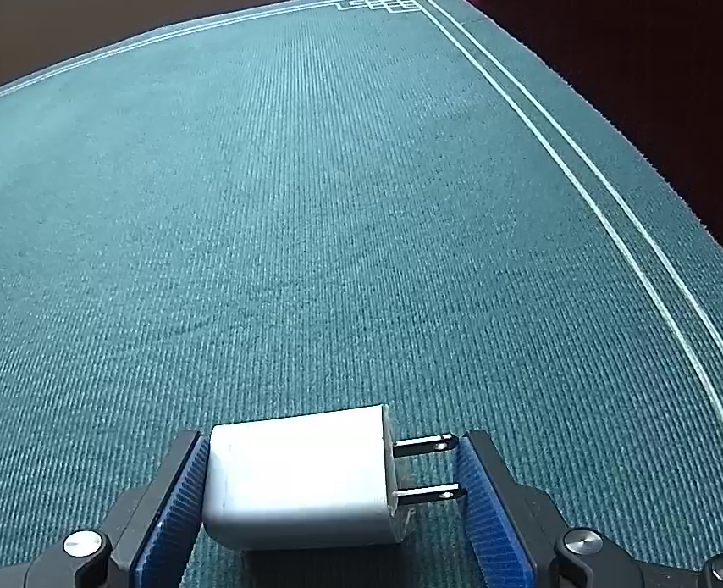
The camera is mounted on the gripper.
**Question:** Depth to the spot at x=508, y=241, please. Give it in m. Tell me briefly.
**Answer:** The camera is separated from the spot at x=508, y=241 by 0.189m.

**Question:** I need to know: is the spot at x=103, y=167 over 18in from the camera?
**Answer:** No.

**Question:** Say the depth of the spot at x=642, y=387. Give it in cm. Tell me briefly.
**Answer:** From the lens, the spot at x=642, y=387 is about 14.0cm away.

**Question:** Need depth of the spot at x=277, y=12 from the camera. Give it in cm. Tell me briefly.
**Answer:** The distance from the camera to the spot at x=277, y=12 is 43.4cm.

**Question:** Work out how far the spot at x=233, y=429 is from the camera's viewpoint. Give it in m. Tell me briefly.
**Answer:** The spot at x=233, y=429 is at a depth of 0.117m.

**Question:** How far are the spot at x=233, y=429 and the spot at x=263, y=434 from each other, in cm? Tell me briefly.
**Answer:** Straight-line distance, the spot at x=233, y=429 to the spot at x=263, y=434: 0.8cm.

